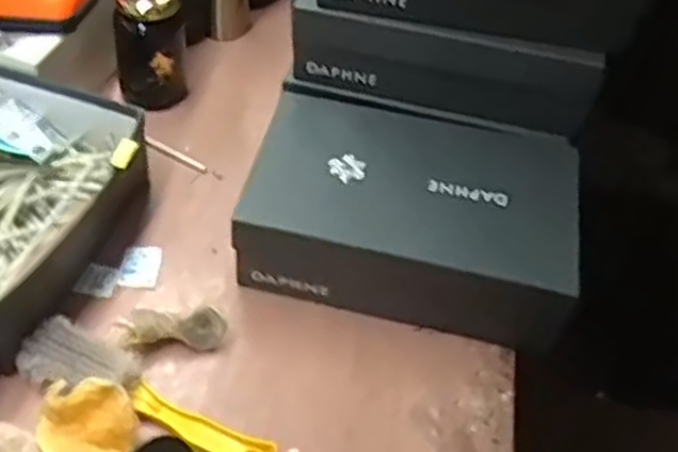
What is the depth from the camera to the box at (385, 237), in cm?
77.8
